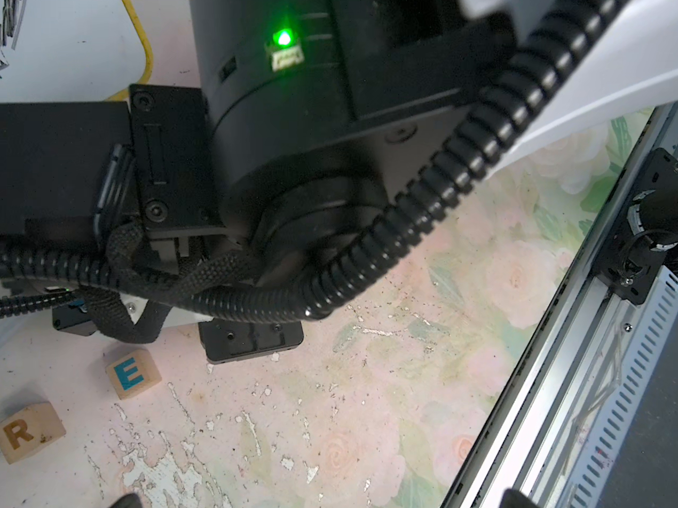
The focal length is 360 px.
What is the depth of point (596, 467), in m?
0.382
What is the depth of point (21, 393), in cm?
29.8
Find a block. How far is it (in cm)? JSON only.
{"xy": [30, 428], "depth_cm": 27.2}
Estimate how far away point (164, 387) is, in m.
0.318
